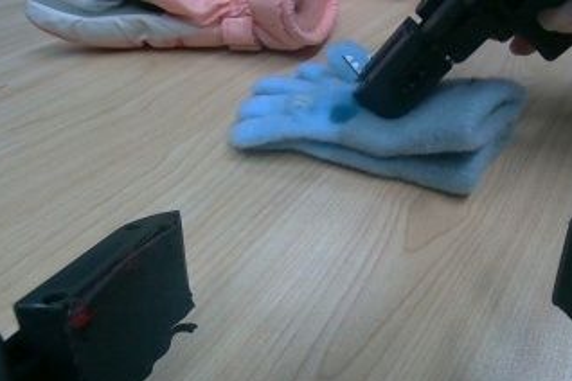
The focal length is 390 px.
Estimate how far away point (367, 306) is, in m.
0.14
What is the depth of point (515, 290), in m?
0.14
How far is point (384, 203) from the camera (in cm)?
17.0
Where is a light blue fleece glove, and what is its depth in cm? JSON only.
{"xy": [430, 148], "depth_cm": 16.7}
